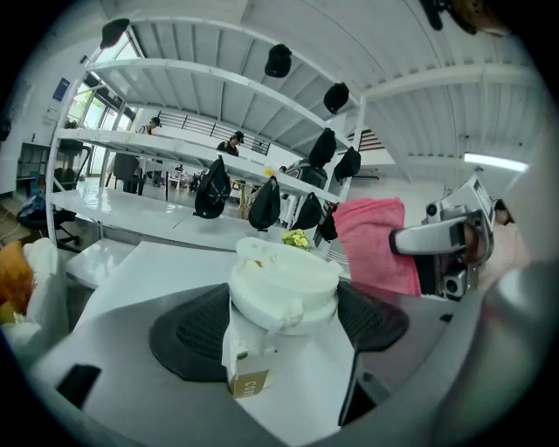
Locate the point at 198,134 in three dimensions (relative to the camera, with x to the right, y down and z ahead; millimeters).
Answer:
(-3296, -3496, 4156)

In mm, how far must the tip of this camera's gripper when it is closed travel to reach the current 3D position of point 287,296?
51

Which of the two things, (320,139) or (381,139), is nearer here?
(320,139)

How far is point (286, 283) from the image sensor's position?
65 millimetres

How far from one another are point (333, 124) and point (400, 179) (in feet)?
11.764

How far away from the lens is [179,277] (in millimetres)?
258

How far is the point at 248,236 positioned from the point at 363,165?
4.360 meters

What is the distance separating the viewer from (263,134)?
3.492ft

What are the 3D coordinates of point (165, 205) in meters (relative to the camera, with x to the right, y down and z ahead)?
(-0.881, -0.123, 0.807)

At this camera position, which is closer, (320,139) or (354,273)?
(354,273)

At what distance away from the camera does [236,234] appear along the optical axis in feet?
2.464

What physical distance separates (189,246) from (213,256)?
231 mm

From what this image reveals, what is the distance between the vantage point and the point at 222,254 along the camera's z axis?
44.1 cm

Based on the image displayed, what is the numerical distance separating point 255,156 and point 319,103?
15.726 feet

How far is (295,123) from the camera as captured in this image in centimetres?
77.0

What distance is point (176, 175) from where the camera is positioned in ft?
11.801

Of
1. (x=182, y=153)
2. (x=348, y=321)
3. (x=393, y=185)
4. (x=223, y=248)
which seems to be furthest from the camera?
(x=393, y=185)

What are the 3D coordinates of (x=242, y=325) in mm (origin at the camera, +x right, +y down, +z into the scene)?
(-26, 68, 71)

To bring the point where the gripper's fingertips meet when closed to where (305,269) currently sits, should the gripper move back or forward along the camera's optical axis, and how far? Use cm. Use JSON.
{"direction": "back", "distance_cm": 2.6}

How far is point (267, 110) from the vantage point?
0.700 meters

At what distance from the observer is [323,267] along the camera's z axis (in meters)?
0.092

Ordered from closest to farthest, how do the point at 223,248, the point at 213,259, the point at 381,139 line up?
the point at 213,259, the point at 223,248, the point at 381,139

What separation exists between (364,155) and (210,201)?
182.72 inches

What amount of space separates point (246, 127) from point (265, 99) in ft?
1.552

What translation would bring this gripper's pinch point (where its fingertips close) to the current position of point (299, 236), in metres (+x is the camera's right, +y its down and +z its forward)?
(0.051, -0.004, 0.334)

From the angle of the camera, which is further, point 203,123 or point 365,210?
point 203,123

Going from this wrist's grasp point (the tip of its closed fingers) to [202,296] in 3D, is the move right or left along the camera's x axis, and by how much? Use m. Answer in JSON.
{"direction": "left", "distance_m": 0.051}
